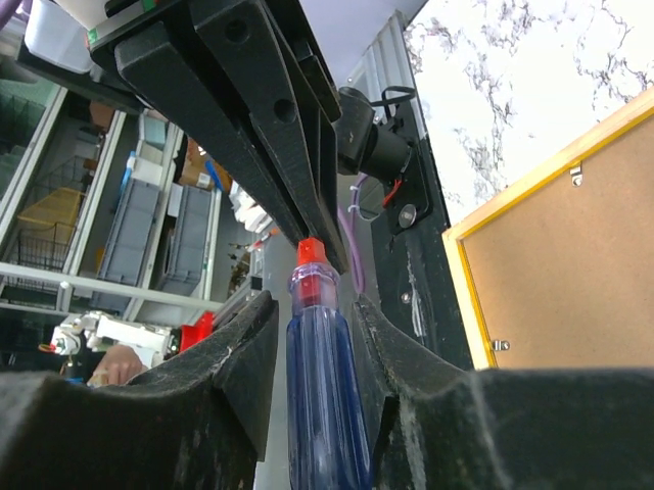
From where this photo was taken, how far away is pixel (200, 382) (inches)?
I'd estimate 2.7 inches.
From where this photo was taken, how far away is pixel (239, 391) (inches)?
I'd estimate 3.6 inches.
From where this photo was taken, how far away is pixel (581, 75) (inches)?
I'd estimate 13.5 inches.
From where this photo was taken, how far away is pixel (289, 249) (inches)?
I'd estimate 31.2 inches.
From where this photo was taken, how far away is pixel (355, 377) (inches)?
I'd estimate 4.7 inches.
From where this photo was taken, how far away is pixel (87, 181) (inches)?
I'd estimate 84.2 inches.
